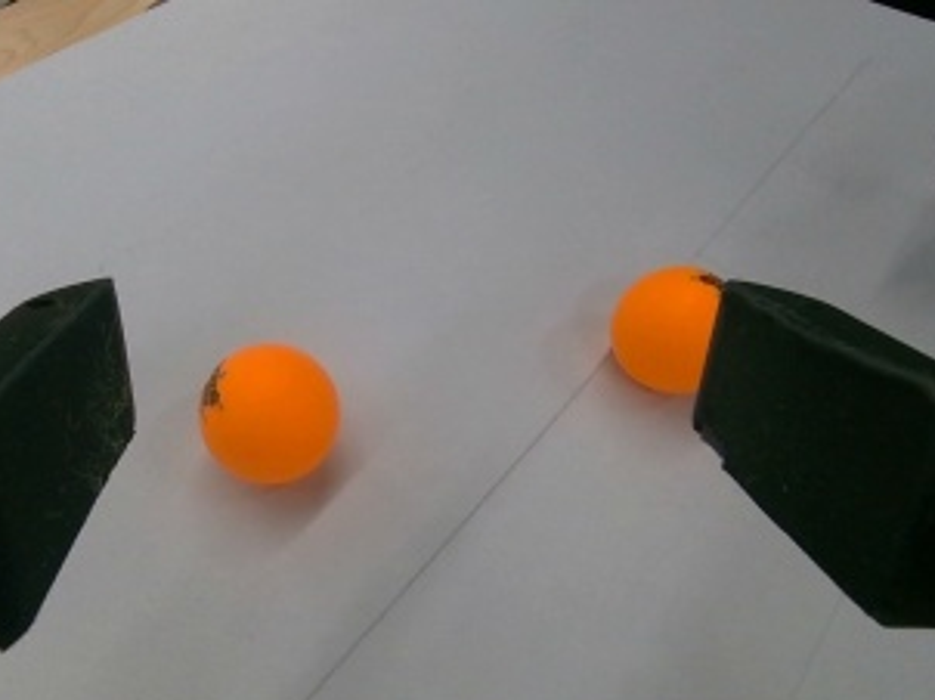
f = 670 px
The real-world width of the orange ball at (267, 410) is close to 37mm.
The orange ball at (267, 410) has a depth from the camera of 178mm.
